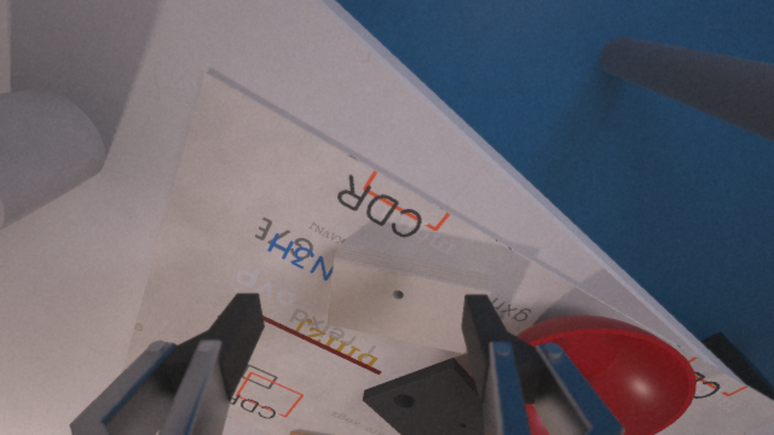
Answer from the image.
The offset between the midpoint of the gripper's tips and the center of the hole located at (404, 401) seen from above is 13.9 centimeters.
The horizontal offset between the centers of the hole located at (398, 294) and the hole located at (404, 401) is 10.5 centimeters.
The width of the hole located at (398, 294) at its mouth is 0.6 centimeters.
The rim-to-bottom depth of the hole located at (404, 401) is 0.7 centimeters.
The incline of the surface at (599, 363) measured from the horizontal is 0 deg.
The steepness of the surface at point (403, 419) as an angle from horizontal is 0 deg.
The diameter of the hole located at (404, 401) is 1.5 centimeters.
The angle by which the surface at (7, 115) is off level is 88 deg.
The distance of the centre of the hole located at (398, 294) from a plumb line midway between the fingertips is 3.4 centimeters.
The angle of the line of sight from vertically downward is 31 deg.
